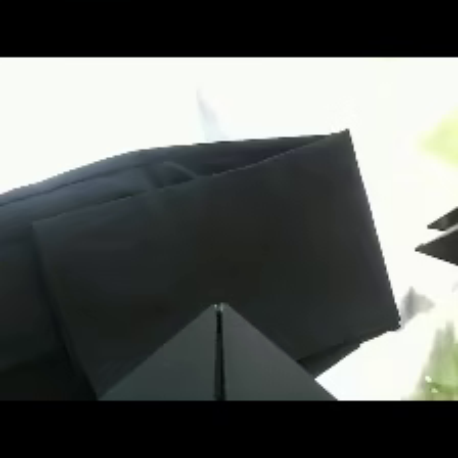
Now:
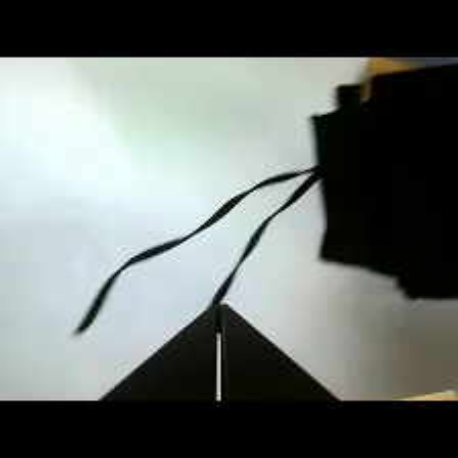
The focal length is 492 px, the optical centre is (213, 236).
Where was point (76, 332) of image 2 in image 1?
out of view
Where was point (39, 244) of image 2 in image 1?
out of view
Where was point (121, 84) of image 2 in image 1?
out of view
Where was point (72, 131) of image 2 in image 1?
out of view
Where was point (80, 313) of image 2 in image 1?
out of view
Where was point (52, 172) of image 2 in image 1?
out of view
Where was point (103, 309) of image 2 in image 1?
out of view
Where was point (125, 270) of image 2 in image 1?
out of view
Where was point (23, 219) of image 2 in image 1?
out of view
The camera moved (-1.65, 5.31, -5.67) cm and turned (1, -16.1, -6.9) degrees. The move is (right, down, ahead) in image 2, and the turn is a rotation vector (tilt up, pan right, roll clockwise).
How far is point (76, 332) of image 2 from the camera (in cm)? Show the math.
Match in image 1: out of view, so can't triangulate
Estimated depth ≈ 40.4 cm
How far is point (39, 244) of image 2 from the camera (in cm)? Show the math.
Match in image 1: out of view, so can't triangulate
Estimated depth ≈ 40.8 cm
